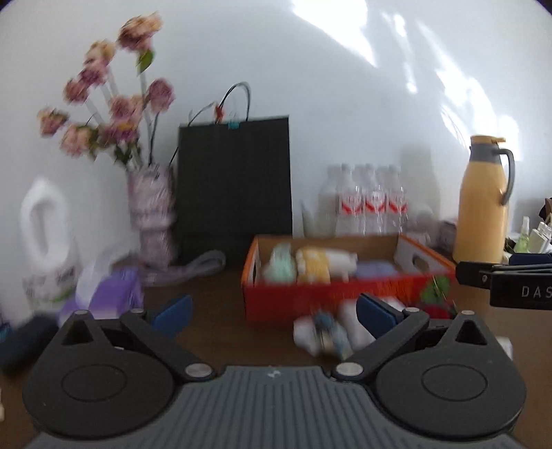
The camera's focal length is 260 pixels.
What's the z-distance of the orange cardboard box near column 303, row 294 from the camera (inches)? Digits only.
12.6
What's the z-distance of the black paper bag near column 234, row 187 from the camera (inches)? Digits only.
20.7
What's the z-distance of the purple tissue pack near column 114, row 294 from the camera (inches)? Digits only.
11.0
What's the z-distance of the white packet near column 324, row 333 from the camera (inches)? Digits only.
10.5
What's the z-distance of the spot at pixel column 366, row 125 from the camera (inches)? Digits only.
23.1
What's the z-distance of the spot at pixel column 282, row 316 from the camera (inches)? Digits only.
13.0
